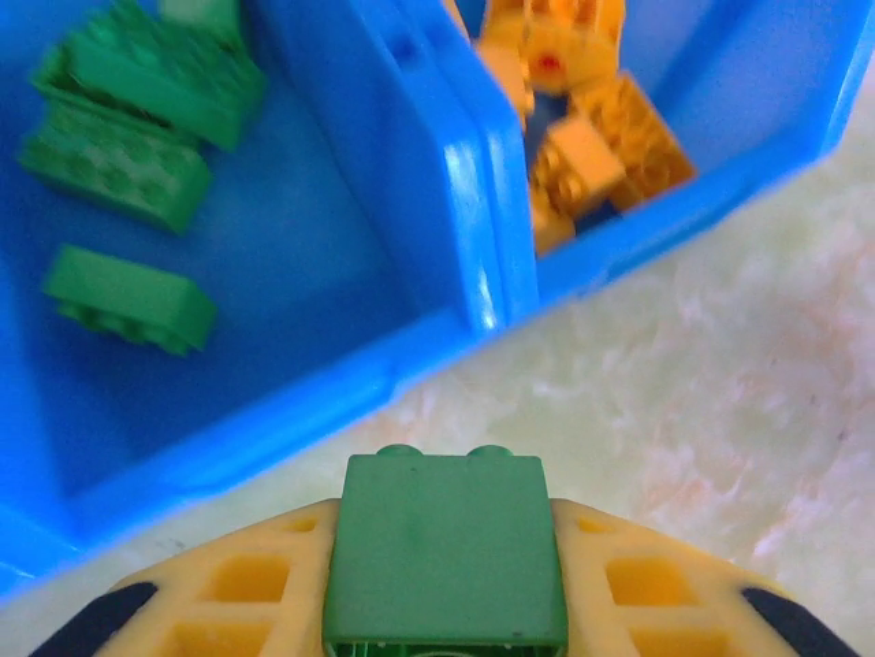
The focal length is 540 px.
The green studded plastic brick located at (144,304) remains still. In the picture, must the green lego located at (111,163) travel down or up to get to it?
down
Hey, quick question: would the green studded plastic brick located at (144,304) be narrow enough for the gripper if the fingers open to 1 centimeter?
no
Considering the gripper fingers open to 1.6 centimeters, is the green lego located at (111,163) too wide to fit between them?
yes
